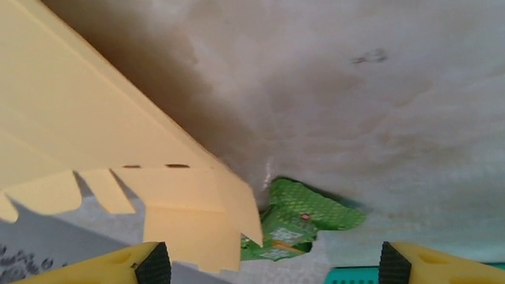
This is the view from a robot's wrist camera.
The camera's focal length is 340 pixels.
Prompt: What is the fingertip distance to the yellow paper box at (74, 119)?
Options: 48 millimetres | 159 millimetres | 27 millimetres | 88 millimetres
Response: 159 millimetres

